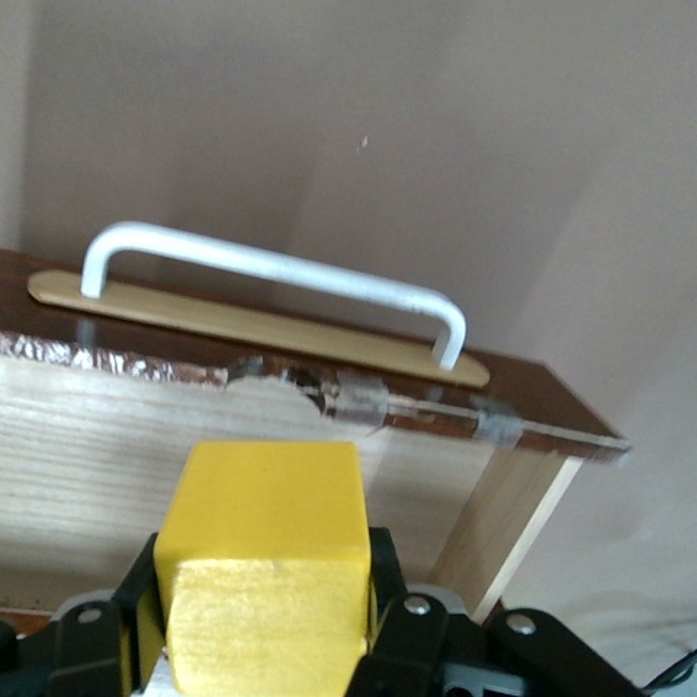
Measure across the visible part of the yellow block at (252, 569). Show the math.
Physical span ≈ 4.9 cm
Edge pixels: (157, 569), (369, 569)
Apparent span = 369 − 157 = 212 px
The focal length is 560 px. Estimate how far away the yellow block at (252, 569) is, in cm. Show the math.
Distance from the camera = focal length × physical span ÷ apparent span = 560 × 4.9 ÷ 212 = 12.9 cm
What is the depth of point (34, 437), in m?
0.286
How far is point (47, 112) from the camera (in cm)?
32.3
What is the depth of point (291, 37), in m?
0.317
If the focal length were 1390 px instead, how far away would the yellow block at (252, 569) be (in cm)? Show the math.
Distance from the camera = focal length × physical span ÷ apparent span = 1390 × 4.9 ÷ 212 = 32.1 cm
